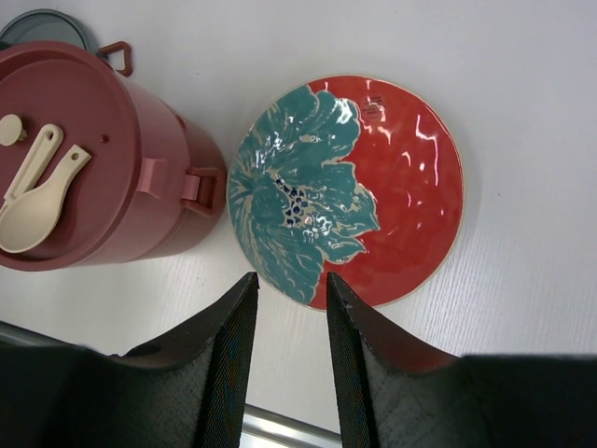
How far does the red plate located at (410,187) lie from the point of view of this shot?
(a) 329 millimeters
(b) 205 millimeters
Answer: (a) 329 millimeters
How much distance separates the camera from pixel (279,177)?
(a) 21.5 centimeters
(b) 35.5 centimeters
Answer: (b) 35.5 centimeters
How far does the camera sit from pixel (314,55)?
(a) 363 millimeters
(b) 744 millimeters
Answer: (a) 363 millimeters
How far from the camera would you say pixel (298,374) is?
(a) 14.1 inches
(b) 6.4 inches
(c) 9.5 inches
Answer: (a) 14.1 inches
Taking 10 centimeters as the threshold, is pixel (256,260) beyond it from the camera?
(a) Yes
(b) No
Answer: (a) Yes
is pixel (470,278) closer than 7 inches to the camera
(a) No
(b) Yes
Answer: (a) No
